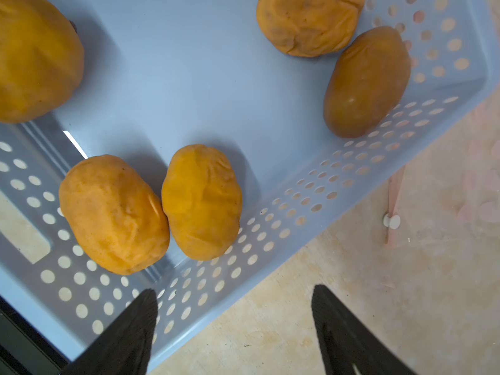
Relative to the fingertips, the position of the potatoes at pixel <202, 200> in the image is higher.
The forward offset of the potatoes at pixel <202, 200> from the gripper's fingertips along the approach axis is 7 cm.
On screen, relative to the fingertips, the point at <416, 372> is lower.
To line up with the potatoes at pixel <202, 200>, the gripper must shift left.
